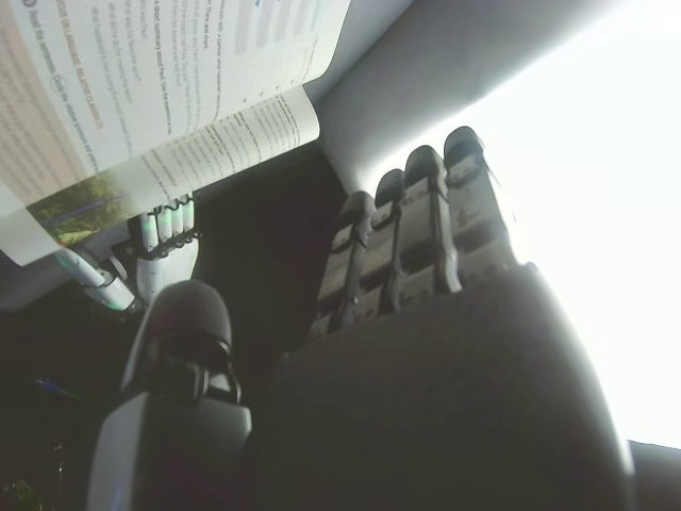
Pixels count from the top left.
Question: Camera distance of the point at column 571, row 29, in cm?
Answer: 29.8

Question: Determine whether the point at column 527, row 125 is located at a distance greater than 20 cm from the camera. (Y/N)
Answer: Y

Question: How far into the scene is the point at column 450, row 47, counting from the camera, in cm?
Answer: 36.3

